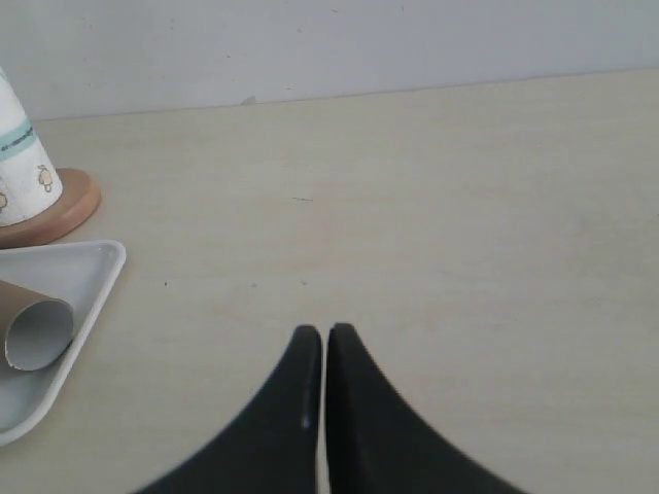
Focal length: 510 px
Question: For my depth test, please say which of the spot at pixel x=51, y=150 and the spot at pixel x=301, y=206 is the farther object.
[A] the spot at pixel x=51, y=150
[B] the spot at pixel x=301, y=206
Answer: A

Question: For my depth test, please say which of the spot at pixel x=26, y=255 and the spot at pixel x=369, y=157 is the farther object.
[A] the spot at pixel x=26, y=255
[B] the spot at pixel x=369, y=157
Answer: B

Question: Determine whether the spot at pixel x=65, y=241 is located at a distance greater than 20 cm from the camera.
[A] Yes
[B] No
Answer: A

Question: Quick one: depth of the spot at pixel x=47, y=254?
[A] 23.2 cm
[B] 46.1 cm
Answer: B

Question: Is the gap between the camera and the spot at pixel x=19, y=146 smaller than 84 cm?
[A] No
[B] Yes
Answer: B

